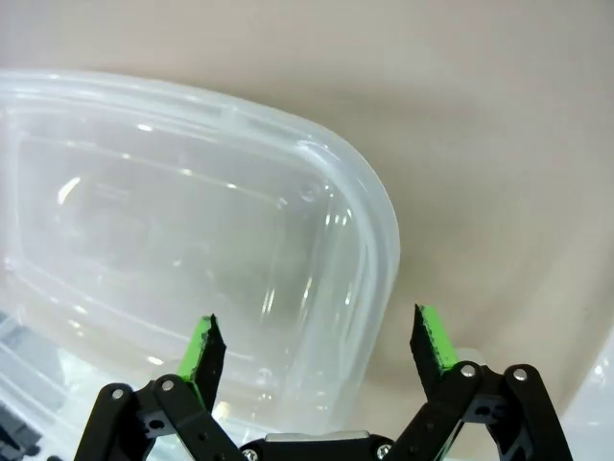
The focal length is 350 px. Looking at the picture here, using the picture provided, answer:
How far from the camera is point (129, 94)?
179mm

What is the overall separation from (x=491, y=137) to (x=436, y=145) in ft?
0.10

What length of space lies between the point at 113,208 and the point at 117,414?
0.528ft

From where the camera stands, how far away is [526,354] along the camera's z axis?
7.51 inches

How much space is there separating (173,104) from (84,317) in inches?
7.45

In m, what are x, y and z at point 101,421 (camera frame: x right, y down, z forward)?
(-0.057, 0.051, 0.075)

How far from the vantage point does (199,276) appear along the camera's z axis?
208 millimetres

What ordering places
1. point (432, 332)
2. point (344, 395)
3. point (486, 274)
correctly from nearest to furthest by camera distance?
1. point (432, 332)
2. point (486, 274)
3. point (344, 395)

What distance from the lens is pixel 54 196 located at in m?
0.21

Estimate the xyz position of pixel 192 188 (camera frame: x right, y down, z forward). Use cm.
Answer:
(-6.6, -2.8, 19.1)

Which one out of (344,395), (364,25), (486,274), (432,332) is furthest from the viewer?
(344,395)

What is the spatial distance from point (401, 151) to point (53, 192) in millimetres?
241

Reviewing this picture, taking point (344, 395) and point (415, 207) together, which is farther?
point (344, 395)

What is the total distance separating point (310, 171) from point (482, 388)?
129 millimetres

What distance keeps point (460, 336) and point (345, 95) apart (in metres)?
0.15

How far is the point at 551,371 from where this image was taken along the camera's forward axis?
0.19 meters

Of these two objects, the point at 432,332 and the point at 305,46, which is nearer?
the point at 432,332

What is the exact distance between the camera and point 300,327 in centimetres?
20.8

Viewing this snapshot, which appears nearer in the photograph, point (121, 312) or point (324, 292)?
point (324, 292)

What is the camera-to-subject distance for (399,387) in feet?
0.70

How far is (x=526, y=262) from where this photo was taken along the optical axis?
0.17m

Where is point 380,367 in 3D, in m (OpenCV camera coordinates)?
(0.046, 0.083, 0.209)

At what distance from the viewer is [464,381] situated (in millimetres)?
89
